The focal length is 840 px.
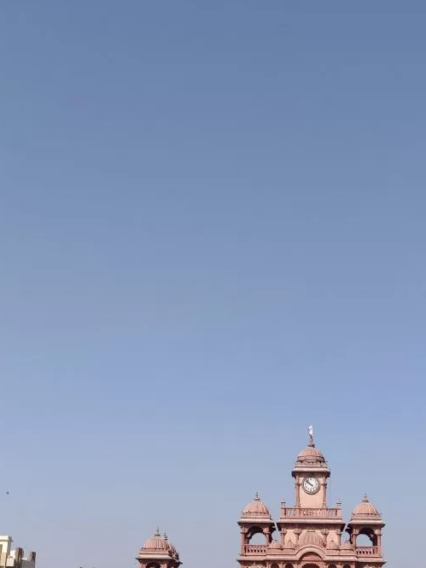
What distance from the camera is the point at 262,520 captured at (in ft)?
219

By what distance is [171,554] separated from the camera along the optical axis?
218ft

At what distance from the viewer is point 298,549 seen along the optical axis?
63.0 metres

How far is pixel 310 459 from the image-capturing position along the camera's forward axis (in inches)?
2735

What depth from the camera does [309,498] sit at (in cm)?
6831

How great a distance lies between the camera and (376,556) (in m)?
62.9

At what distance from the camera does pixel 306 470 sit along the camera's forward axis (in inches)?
2713

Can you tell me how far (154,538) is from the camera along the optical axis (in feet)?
221

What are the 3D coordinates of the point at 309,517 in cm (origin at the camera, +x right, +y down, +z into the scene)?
(780, 1898, 6672)

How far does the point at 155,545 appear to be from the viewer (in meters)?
66.7
